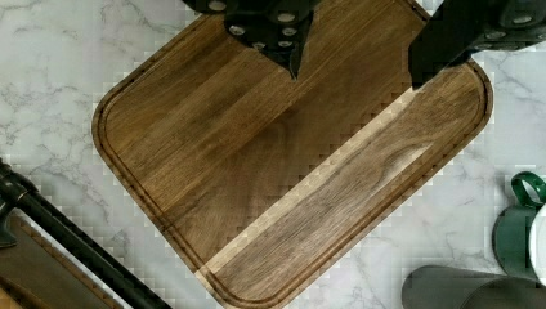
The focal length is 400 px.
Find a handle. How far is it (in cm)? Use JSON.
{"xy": [526, 177], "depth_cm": 42.8}
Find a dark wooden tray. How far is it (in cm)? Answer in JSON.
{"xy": [220, 135], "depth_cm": 45.3}
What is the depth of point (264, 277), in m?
0.429
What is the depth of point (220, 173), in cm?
44.7
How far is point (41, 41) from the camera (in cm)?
48.4
